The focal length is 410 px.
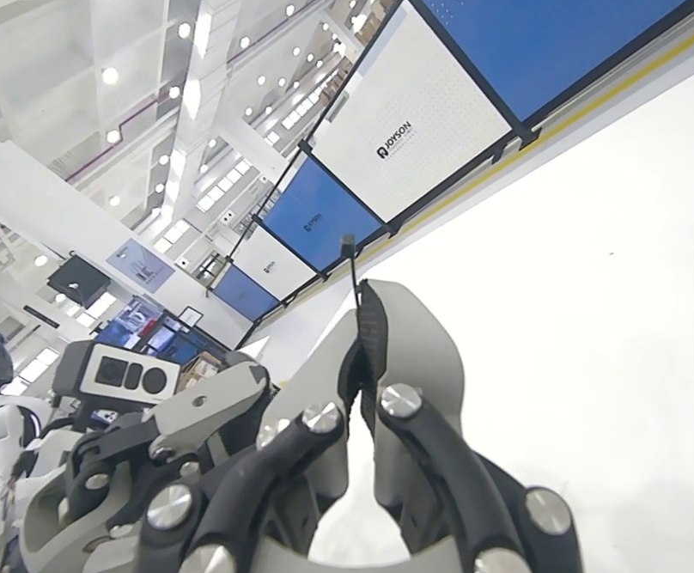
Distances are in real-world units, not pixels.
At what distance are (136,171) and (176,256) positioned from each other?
1.536 meters

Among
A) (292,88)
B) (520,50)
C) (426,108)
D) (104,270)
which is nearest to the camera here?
(520,50)

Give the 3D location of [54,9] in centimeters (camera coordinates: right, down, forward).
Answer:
(-322.4, -306.3, 473.0)

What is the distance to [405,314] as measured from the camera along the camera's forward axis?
10.7 centimetres

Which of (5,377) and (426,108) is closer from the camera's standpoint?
(5,377)

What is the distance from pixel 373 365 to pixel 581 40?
2.430m

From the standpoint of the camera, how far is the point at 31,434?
1406 mm

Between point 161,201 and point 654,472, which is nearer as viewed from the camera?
point 654,472

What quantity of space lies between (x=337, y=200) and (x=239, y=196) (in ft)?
12.110

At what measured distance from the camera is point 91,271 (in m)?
5.434

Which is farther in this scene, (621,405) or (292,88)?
(292,88)

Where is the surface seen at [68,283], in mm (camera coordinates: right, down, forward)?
(-3701, -19, 5413)

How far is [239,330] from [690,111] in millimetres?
5800

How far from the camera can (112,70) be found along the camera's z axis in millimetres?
5747

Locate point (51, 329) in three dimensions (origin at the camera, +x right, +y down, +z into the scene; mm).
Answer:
(-4263, 657, 5836)

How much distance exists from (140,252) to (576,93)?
207.99 inches

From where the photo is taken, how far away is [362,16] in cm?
643.4

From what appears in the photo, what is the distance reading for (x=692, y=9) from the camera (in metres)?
1.633

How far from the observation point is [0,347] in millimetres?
1584

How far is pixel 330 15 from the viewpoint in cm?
648.1

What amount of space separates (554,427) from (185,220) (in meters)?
6.943

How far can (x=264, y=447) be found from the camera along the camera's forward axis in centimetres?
8.1

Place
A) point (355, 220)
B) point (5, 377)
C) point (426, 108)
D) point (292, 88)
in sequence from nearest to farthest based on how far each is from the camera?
point (5, 377) → point (426, 108) → point (355, 220) → point (292, 88)
